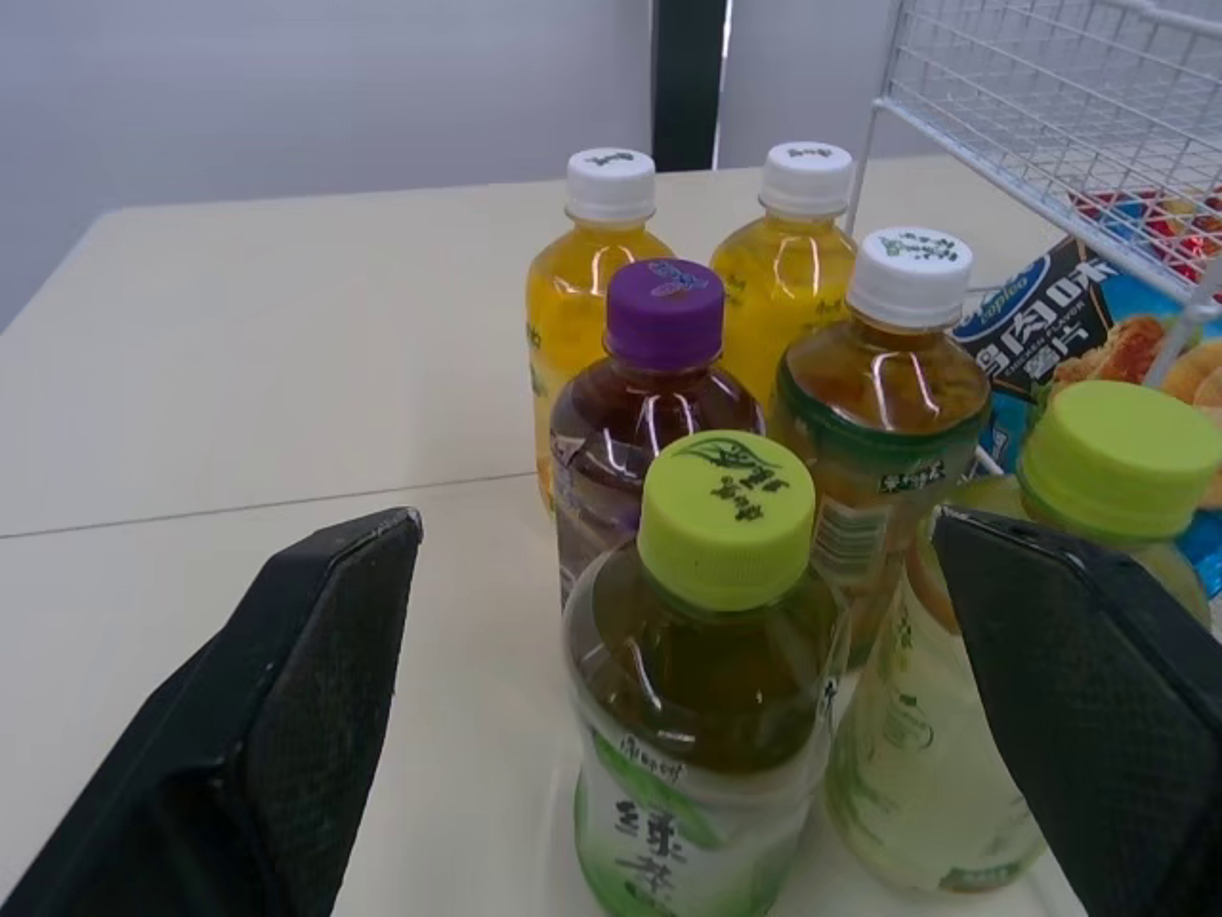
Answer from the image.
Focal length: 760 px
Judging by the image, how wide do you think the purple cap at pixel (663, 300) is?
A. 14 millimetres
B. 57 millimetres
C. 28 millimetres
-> C.
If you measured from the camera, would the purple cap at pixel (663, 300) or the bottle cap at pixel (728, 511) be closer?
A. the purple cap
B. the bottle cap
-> B.
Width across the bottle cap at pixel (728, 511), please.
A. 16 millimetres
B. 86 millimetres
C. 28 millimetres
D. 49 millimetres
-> C.
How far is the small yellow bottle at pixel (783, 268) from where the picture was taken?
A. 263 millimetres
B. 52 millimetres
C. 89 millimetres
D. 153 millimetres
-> A.
